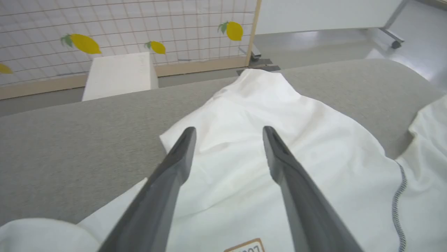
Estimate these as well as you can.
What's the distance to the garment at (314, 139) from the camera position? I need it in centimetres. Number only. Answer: 24.6
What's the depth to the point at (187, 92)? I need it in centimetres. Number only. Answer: 29.5
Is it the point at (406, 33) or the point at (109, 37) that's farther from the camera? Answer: point at (406, 33)
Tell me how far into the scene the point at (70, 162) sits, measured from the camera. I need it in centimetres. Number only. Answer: 20.3
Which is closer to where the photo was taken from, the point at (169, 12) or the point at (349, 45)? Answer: point at (169, 12)
